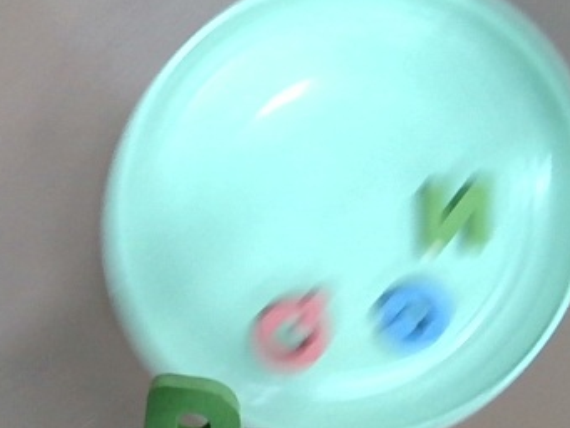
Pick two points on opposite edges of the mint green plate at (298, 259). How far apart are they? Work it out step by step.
Physical size ~ 19.6 cm
Edges: (152, 82), (557, 321)
Size in the image = sqrt((557 - 152)**2 + (321 - 82)**2) = 470 px
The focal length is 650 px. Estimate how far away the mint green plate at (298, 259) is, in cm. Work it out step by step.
Depth = focal length * physical size / size in the image = 650 * 19.6 / 470 = 27.1 cm
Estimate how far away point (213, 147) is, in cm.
26.9
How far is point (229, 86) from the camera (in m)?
0.26
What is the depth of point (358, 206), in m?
0.28
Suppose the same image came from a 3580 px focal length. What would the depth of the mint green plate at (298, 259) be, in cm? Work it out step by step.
Depth = focal length * physical size / size in the image = 3580 * 19.6 / 470 = 149.3 cm
